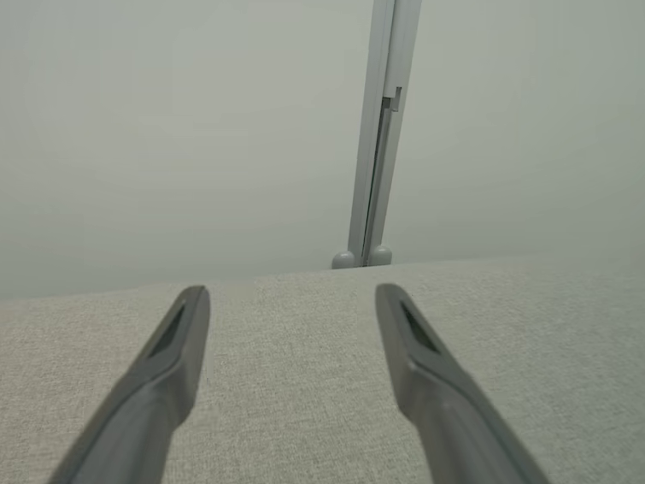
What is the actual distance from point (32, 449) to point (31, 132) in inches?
18.30

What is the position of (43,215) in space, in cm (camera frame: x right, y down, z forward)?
(-38.8, -3.7, 56.7)

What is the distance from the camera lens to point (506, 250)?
836mm

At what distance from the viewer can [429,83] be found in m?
0.656

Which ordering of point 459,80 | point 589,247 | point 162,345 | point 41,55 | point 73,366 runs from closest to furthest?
point 162,345 < point 73,366 < point 41,55 < point 459,80 < point 589,247

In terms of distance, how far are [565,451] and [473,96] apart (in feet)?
1.921

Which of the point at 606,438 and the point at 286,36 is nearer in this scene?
the point at 606,438

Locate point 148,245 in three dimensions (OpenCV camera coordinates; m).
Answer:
(-0.264, 0.006, 0.628)

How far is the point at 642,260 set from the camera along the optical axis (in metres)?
0.484

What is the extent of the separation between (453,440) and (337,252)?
0.666 meters

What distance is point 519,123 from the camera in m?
0.723

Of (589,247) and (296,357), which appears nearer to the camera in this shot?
(296,357)

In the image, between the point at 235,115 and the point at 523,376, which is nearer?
the point at 523,376

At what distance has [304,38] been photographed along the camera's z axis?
0.574 meters

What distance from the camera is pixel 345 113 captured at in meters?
0.633

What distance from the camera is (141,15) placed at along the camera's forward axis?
510 mm

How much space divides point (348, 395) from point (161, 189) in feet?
1.516

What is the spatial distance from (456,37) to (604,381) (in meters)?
0.535

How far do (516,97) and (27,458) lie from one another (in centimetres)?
76.5

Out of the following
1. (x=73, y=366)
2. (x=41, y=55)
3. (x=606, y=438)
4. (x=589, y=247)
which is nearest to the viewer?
(x=606, y=438)

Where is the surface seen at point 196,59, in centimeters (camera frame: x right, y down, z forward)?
(-16.3, -23.5, 54.7)

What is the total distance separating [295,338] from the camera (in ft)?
0.977

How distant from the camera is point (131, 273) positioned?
2.084 feet
